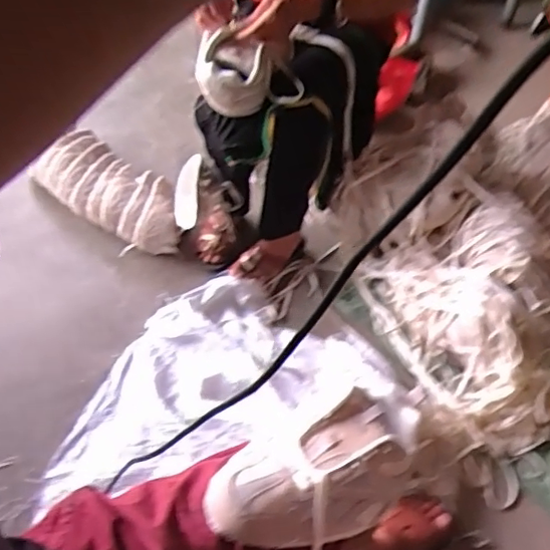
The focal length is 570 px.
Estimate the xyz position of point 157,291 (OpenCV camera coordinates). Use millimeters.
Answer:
(-258, 36, 1236)

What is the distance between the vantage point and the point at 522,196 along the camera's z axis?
1248mm

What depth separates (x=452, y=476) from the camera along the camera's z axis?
3.475 ft

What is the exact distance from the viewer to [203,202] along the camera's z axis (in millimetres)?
1125

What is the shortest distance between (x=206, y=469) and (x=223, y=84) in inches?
24.11

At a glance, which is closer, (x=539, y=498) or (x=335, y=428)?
(x=335, y=428)

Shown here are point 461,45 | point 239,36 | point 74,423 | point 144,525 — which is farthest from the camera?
point 461,45

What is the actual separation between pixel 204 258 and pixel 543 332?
0.723 meters

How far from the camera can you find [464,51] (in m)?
1.861

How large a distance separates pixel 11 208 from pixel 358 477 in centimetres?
109.7

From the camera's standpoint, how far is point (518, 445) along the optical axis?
111.3 cm

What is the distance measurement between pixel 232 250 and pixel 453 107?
0.605m

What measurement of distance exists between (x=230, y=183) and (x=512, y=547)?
0.881m

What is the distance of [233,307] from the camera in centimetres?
122.8

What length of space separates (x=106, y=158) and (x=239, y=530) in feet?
3.173

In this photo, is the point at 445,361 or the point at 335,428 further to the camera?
the point at 445,361

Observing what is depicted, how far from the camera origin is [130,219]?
120.3 centimetres

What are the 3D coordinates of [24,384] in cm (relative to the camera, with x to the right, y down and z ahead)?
(-47.2, 20.7, 106.6)

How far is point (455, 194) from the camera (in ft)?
3.815

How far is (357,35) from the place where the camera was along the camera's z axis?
1167mm

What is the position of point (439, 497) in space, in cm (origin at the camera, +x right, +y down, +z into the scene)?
(29.2, 39.5, 100.5)

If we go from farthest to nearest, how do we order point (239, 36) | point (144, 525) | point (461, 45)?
point (461, 45) → point (239, 36) → point (144, 525)

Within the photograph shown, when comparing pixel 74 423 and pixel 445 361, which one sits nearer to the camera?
pixel 74 423
